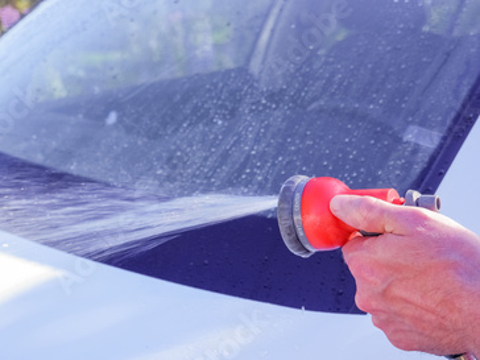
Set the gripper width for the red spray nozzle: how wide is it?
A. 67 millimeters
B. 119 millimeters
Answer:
A. 67 millimeters
